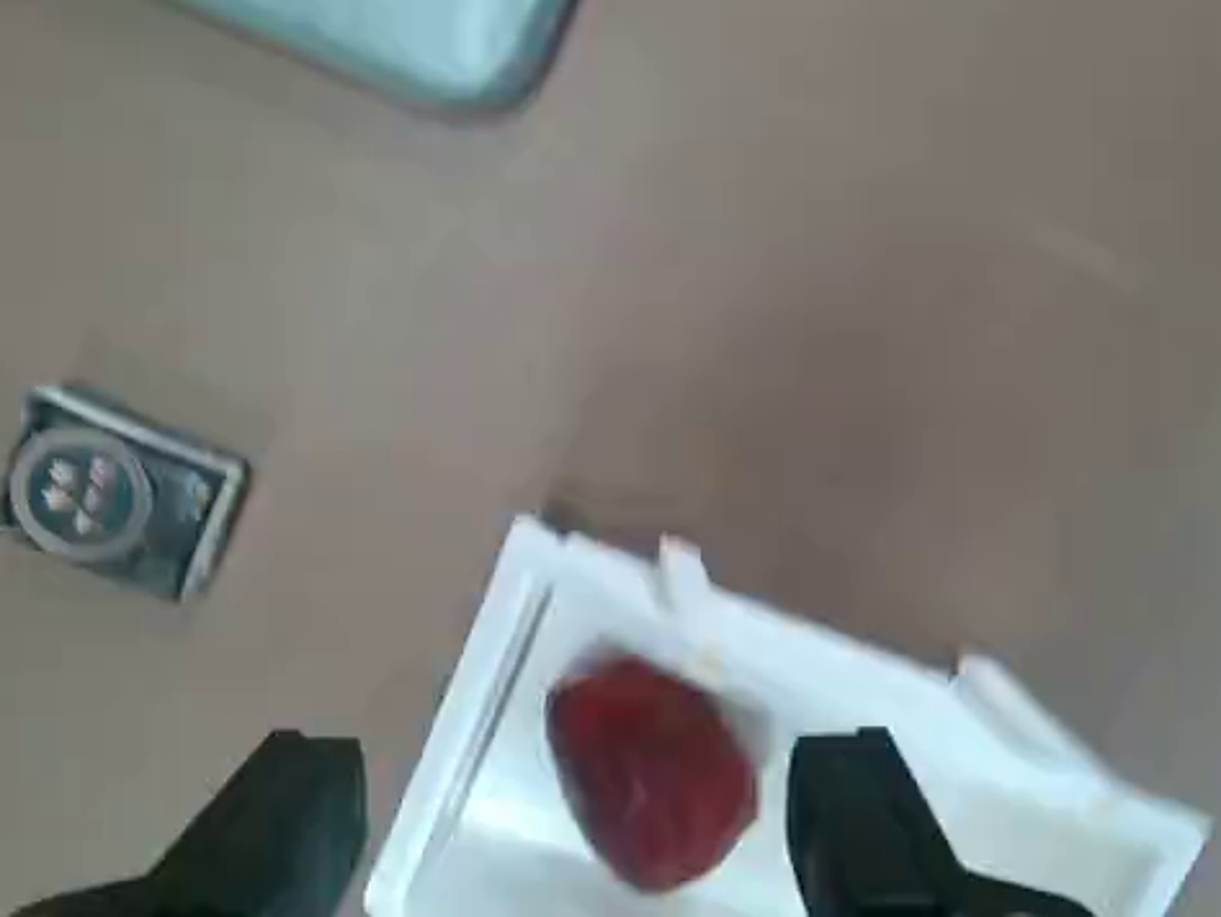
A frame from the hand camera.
Prompt: The red apple located at (655, 768) width?
A: 3.7cm B: 6.3cm
Response: B

Prompt: If I'm looking through this camera, how far away is the red apple located at (655, 768)?
A: 16.4cm B: 68.6cm C: 33.6cm
Response: C

